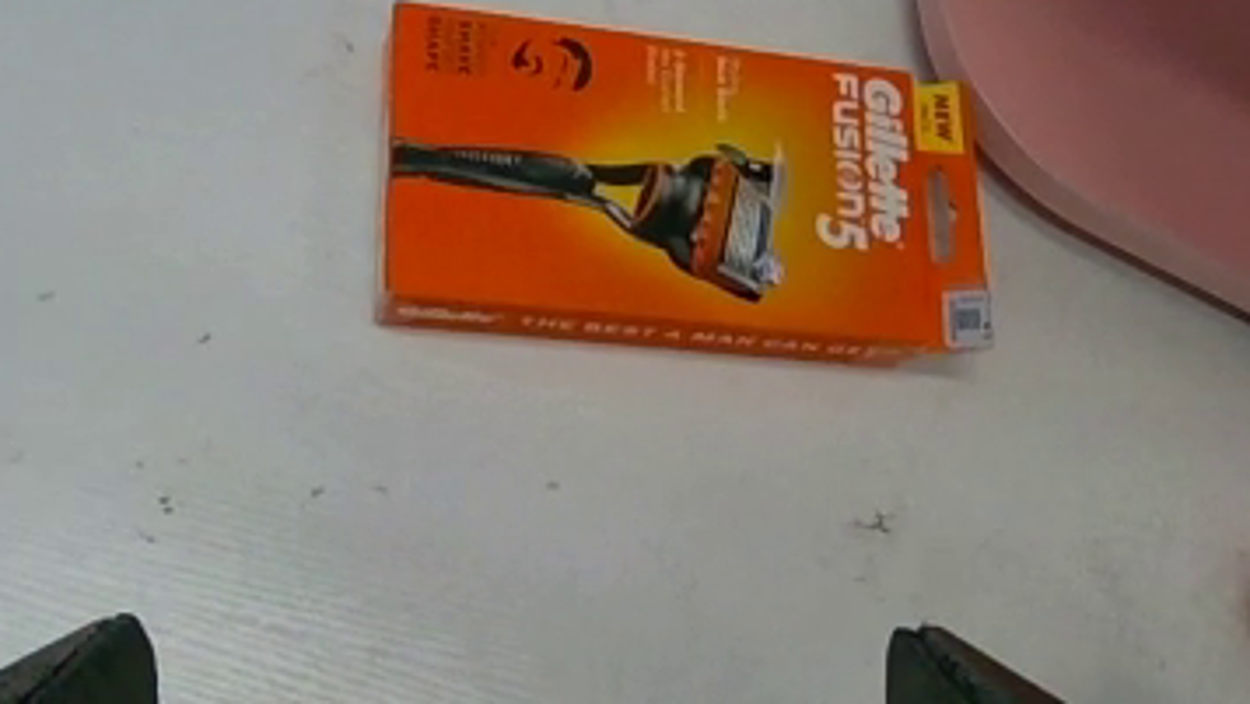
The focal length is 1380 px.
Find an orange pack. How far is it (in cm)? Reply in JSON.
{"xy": [596, 183], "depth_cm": 42.5}
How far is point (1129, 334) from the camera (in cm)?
48.7
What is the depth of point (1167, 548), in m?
0.469
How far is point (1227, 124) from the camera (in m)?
0.487
